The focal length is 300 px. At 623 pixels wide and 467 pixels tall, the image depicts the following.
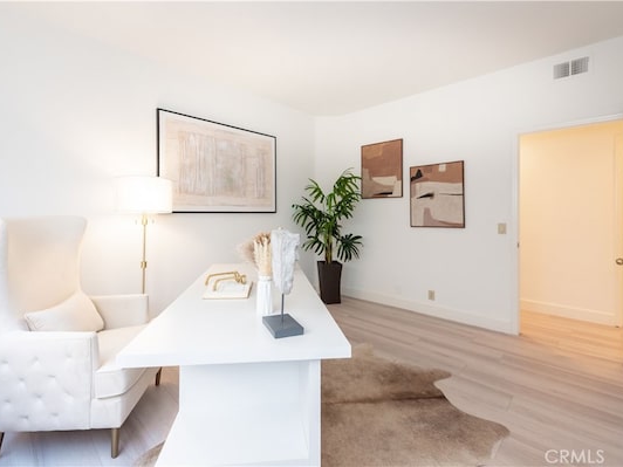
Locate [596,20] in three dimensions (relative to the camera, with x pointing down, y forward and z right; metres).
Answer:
(-1.57, 2.40, 2.09)

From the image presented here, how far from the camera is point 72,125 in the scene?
224cm

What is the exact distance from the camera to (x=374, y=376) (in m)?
2.22

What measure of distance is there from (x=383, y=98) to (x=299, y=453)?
3.81 metres

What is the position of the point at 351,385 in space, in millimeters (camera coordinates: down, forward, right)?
(1034, 2085, 266)

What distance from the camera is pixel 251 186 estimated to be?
3589 mm

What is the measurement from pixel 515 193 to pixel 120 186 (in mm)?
3554

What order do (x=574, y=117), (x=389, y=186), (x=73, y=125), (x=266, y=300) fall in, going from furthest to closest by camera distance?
(x=389, y=186) > (x=574, y=117) > (x=73, y=125) > (x=266, y=300)

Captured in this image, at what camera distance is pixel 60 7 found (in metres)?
1.96

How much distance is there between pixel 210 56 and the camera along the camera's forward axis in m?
2.68

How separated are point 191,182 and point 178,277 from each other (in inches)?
38.9

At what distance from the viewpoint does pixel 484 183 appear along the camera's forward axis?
3.28 m

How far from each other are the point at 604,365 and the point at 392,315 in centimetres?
173

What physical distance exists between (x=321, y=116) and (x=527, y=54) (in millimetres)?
2400

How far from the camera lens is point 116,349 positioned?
5.01 feet

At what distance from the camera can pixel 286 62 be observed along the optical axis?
9.28ft

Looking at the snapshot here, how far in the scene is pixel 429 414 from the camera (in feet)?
5.92

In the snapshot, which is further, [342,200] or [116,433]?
[342,200]

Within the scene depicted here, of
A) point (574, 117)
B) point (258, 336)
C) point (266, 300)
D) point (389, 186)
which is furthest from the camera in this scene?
point (389, 186)

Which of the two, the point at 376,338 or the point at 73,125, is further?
the point at 376,338

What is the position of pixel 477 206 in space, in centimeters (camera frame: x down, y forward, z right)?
(-28, 333, 173)

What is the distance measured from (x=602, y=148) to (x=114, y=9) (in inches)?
187

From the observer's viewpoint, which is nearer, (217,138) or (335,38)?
(335,38)
